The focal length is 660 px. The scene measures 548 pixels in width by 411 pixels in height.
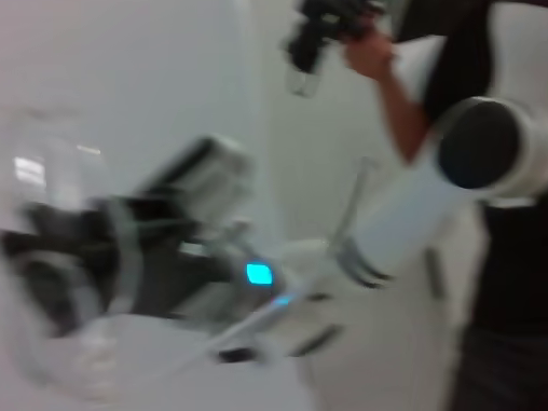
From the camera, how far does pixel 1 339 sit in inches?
32.19

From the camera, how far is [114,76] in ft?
2.706

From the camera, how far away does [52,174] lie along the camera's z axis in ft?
2.704

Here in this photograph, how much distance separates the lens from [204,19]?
0.815 metres

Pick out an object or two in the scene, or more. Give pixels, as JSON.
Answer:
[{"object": "clear lens", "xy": [63, 365]}]

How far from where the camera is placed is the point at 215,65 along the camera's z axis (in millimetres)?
811

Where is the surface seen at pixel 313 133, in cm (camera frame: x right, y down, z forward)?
(10.7, -19.7, 178.4)

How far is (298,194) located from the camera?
1778 millimetres

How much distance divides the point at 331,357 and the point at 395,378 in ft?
0.575

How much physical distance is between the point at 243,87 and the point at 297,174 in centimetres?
98.0

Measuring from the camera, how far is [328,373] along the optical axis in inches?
69.22

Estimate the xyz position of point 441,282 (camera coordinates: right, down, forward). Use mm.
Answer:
(449, 205, 1763)

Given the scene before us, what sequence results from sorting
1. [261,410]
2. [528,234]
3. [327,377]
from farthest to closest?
[327,377]
[528,234]
[261,410]

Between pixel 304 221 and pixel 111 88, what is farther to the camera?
pixel 304 221

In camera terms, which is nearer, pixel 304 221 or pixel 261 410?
pixel 261 410

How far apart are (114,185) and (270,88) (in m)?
1.047

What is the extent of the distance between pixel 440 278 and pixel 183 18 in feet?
3.868

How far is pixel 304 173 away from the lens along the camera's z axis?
178.0 cm
